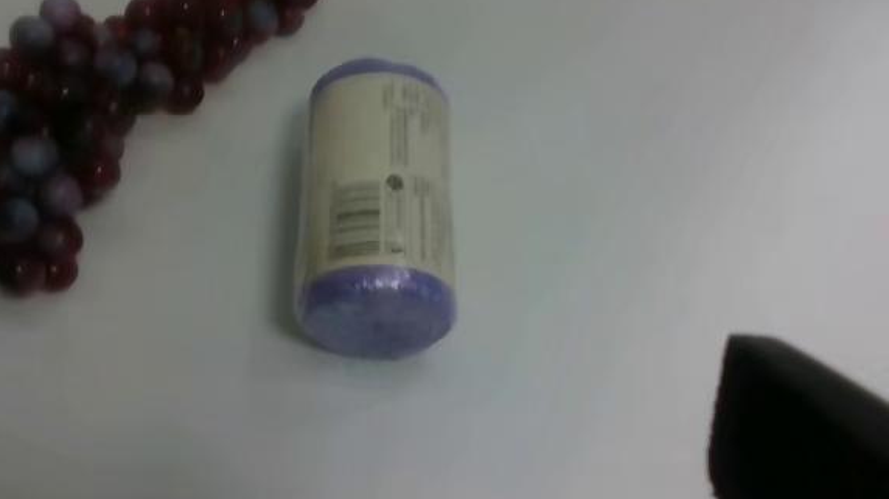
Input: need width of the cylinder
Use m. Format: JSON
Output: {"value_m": 0.060}
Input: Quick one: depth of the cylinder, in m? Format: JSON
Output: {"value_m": 0.360}
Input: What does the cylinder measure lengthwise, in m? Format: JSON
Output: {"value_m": 0.124}
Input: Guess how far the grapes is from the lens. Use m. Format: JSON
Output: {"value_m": 0.398}
